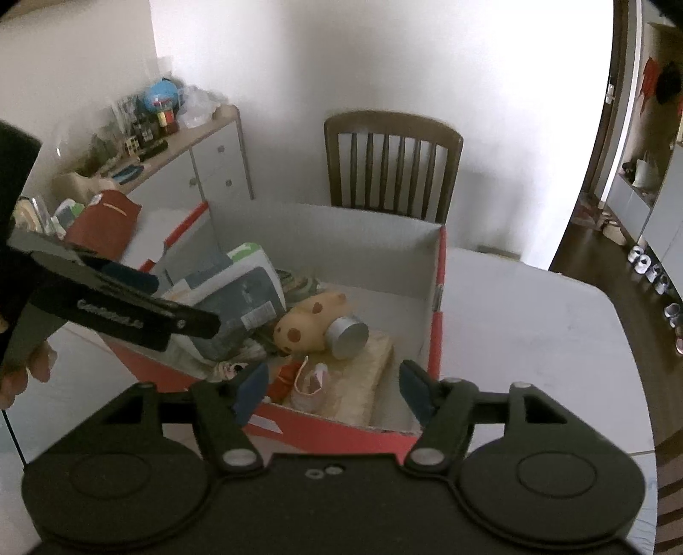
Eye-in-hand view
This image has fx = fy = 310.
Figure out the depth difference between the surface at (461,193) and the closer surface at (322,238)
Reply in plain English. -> 69.5 cm more distance.
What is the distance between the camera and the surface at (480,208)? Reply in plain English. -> I'd estimate 106.2 cm.
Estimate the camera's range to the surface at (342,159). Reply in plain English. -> Close to 104.9 cm.
